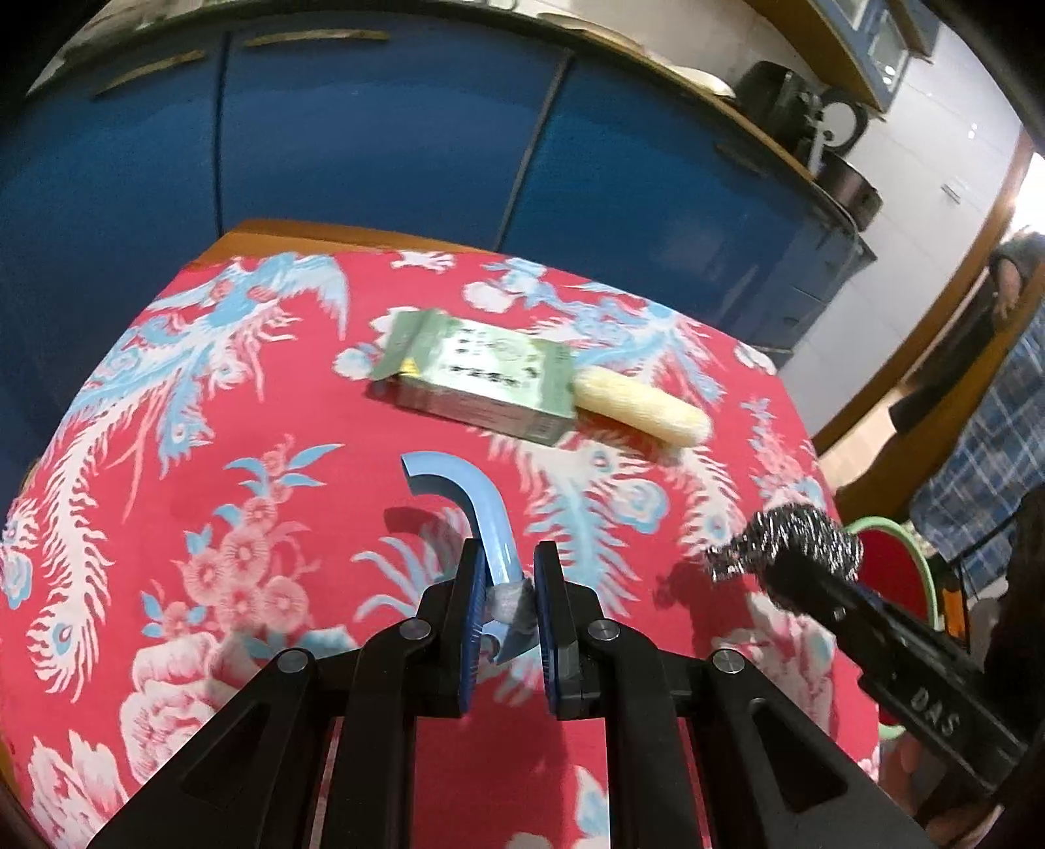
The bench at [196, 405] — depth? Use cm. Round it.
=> 16
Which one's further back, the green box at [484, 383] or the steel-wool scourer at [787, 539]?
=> green box
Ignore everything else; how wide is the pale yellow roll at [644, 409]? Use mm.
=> 25
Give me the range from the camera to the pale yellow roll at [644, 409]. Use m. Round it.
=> 0.20
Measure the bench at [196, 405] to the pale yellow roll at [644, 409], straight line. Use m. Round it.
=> 0.24
